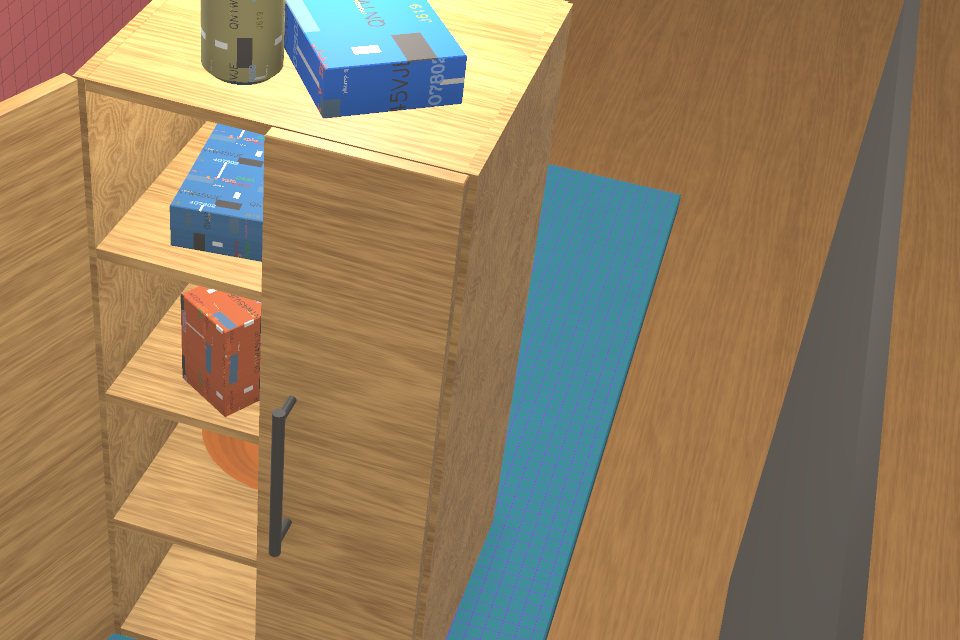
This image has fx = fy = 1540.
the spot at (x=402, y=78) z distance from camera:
1.16 m.
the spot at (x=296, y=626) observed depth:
1.45 m.
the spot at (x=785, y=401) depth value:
2.45 m.
